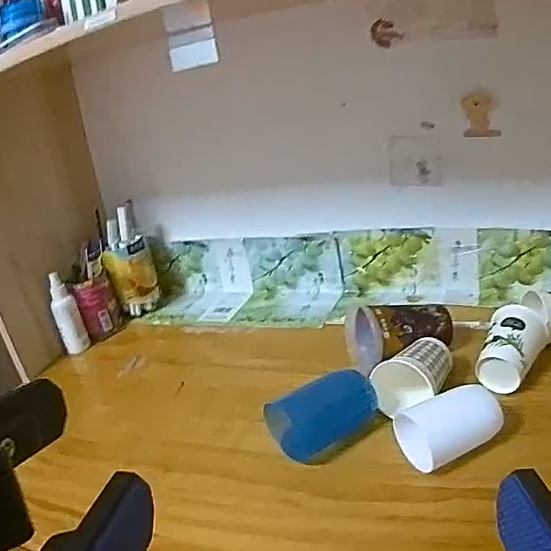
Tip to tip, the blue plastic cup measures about 10.9cm.
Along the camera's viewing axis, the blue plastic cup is 49.9cm out.
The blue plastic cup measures 6.7cm across.
